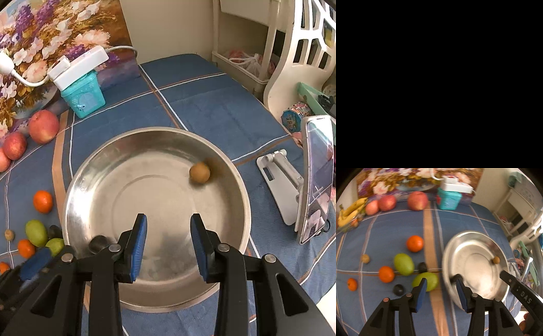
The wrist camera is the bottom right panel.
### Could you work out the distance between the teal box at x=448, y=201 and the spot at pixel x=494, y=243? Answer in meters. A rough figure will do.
0.23 meters

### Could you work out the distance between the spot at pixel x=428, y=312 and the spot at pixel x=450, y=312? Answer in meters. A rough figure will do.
0.05 meters

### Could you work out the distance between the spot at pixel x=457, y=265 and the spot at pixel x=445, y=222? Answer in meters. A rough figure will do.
0.15 meters

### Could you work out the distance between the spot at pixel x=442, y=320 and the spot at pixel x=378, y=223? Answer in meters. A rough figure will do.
0.35 meters

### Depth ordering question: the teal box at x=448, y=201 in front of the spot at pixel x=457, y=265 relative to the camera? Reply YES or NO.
NO

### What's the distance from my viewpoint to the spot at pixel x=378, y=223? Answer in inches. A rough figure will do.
8 inches

